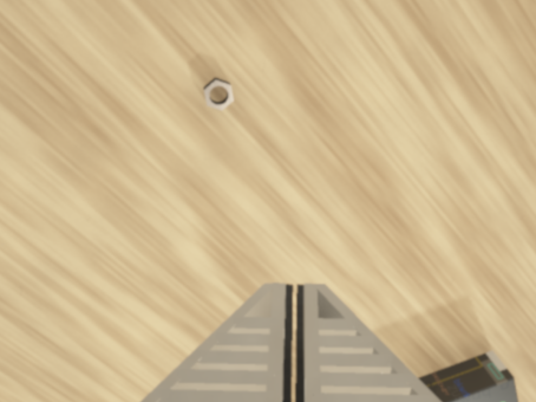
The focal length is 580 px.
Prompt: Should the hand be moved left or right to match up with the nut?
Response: Left.

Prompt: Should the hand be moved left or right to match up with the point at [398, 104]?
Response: Right.

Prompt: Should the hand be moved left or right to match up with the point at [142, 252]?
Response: Left.

